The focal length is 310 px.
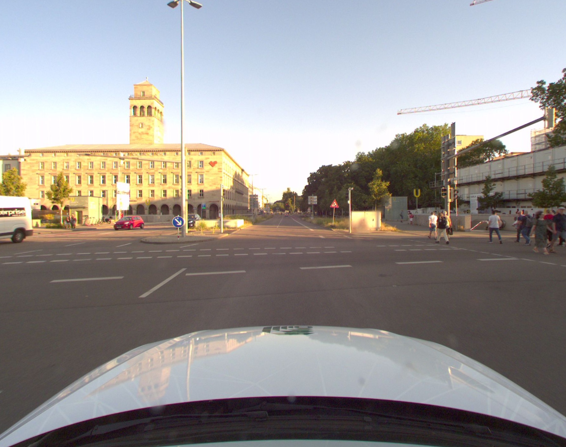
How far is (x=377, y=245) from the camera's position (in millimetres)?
15756

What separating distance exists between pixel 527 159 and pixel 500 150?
4780 cm

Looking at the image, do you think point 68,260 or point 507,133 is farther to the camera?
point 507,133

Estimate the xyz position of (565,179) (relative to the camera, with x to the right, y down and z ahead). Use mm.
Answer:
(29659, -4584, 32028)

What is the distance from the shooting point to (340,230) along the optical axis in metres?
27.9

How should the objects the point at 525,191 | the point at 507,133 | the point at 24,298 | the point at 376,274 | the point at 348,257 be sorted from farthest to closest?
the point at 525,191, the point at 507,133, the point at 348,257, the point at 376,274, the point at 24,298

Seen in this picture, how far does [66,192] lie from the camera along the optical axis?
36.9 m

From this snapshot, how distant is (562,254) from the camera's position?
11.8 meters

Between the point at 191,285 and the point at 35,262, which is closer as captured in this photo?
the point at 191,285

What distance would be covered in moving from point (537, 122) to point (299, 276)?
1348 centimetres

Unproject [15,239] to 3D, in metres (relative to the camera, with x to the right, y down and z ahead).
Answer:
(-15.45, 0.88, 17.84)

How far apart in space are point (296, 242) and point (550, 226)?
11150 mm

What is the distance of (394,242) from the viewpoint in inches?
676

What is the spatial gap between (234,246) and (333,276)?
8.65 meters

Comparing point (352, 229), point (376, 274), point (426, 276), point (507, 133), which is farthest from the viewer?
point (352, 229)

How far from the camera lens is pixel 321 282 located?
694 cm

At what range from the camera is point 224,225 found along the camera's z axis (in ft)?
88.1

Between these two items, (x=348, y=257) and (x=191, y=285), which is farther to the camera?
(x=348, y=257)

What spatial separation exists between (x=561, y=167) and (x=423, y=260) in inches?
1343

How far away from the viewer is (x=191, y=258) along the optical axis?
11252 millimetres

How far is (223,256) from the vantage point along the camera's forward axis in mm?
11515

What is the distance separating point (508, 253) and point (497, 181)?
3692 cm

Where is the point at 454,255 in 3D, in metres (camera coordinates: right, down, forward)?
(6.39, 1.14, 11.48)
